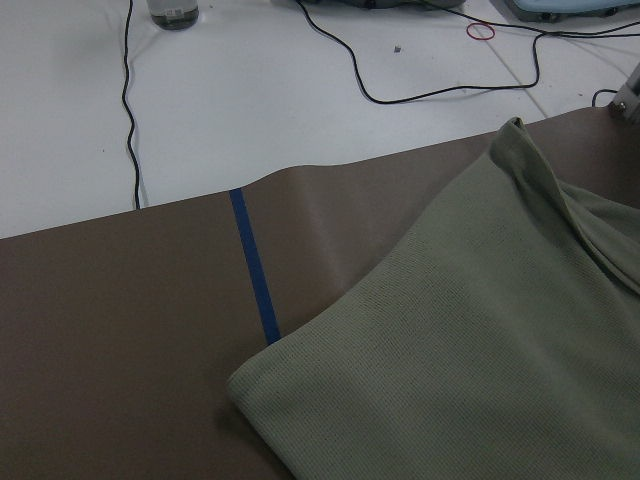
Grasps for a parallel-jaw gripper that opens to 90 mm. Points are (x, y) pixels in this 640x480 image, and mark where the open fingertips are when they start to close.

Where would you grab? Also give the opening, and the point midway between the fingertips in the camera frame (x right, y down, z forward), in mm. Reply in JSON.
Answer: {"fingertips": [[506, 187], [565, 171]], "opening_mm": 58, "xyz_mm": [182, -54, 392]}

